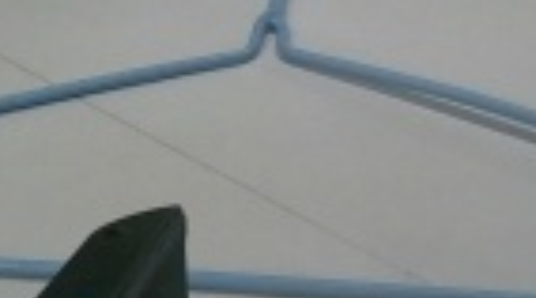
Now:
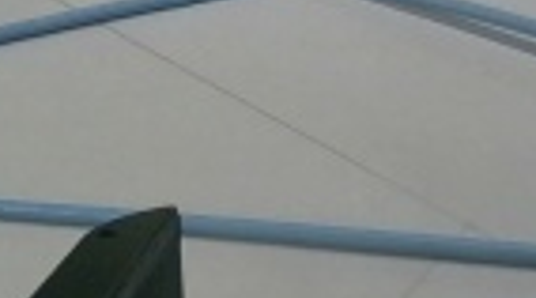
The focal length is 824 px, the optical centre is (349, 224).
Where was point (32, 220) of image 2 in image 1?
[11, 276]
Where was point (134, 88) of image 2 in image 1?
[107, 156]
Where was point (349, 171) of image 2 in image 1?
[303, 228]
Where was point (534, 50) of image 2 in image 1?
[470, 118]
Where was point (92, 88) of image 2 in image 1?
[69, 156]
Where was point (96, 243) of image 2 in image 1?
on the gripper
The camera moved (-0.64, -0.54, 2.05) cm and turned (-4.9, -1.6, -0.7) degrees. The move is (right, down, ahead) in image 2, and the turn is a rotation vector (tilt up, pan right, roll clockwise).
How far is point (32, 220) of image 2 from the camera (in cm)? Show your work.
In image 1: (11, 276)
Lens distortion: small
Without the rotation = (11, 276) rotated by (4.9, 1.6, 0.7) degrees = (38, 201)
Disparity in y = 201 - 220 = -19 px
Pixels from centre = 201 - 224 = -23 px
Depth = (focal length × move down - pixels from centre × move ahead) / disparity = (824 × (-0.54) - (-23) × 2.05) / (-19) = (-444.96 - (-47.15)) / (-19) = -397.81 / (-19) = 20.9 cm
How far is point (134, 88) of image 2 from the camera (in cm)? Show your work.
In image 1: (107, 156)
Lens distortion: small
Without the rotation = (107, 156) rotated by (4.9, 1.6, 0.7) degrees = (131, 82)
Disparity in y = 82 - 88 = -6 px, too small to triangulate
Depth ≈ 22.8 cm
